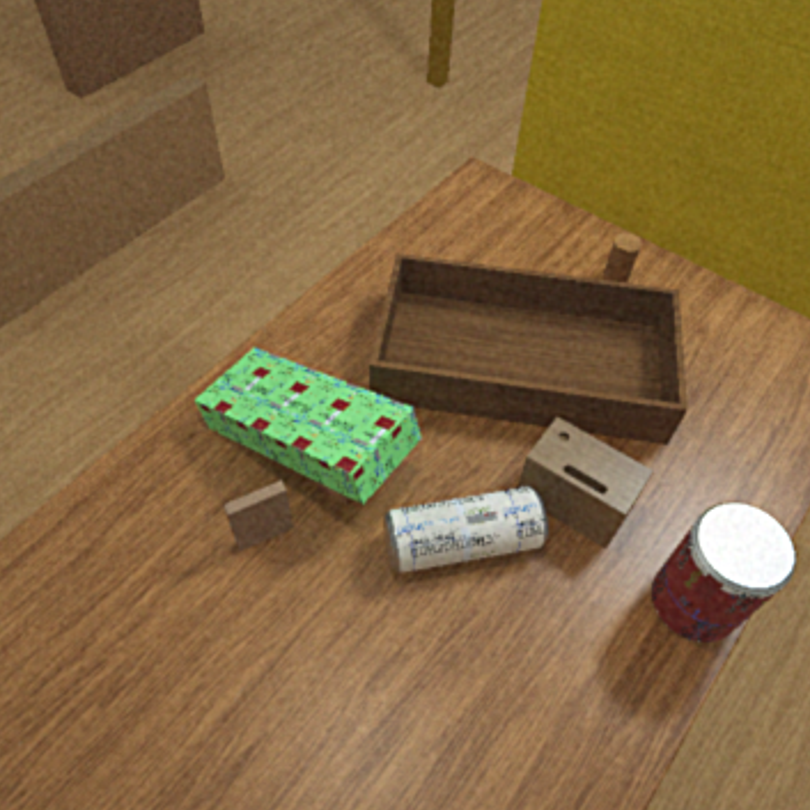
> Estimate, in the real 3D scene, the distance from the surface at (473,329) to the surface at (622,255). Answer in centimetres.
18 cm
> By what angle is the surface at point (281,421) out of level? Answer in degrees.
16°
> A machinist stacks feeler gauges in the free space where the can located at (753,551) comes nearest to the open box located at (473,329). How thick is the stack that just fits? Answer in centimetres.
12 cm
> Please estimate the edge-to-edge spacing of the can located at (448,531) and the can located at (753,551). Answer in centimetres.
10 cm
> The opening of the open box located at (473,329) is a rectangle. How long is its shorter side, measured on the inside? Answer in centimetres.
14 cm
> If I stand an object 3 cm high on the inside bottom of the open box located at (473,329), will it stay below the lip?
yes
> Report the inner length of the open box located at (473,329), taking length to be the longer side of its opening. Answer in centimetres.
28 cm
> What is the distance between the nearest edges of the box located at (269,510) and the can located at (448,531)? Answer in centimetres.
8 cm
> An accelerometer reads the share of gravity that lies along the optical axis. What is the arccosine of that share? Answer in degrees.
37°
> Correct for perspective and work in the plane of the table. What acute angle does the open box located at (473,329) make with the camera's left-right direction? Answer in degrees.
9°
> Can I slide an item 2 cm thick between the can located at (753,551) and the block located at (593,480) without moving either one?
yes
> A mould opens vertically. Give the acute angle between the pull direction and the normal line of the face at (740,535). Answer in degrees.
0°
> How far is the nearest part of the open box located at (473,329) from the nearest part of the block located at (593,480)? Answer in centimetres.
3 cm
